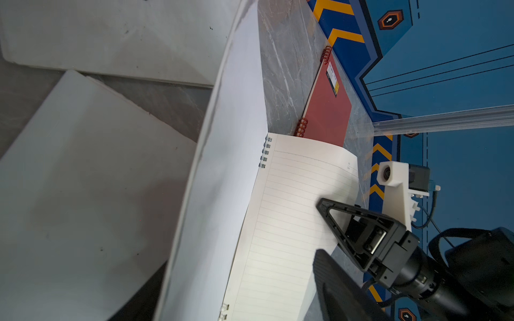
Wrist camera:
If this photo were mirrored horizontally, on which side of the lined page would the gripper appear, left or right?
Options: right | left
right
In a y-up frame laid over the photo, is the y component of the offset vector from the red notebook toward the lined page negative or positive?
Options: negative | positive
negative
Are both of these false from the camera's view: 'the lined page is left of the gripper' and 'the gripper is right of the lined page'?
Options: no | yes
yes
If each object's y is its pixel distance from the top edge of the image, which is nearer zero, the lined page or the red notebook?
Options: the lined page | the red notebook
the red notebook
